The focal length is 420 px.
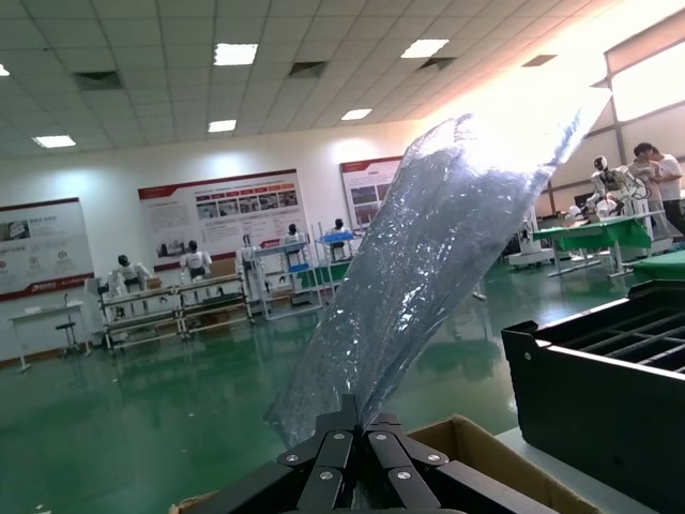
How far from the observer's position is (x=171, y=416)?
3.03 m

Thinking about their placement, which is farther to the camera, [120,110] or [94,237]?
[94,237]

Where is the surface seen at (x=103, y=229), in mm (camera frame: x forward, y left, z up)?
(6748, 3823, 412)

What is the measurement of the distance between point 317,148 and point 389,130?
155.4 centimetres

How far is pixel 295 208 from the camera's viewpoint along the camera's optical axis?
7681 millimetres

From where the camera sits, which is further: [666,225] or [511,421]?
[666,225]

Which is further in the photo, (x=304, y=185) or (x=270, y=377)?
(x=304, y=185)

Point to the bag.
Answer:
[428,269]

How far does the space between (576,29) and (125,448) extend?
24.038ft

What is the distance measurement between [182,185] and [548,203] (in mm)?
6511

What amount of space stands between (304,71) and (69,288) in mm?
4818

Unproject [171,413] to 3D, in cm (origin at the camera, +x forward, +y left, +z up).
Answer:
(305.6, 122.9, -116.2)

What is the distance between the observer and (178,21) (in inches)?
164.54

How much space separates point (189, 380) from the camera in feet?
12.56

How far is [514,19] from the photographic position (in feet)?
17.69

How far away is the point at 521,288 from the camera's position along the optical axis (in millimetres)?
5217

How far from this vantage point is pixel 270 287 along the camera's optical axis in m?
6.46

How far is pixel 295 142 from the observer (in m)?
7.88
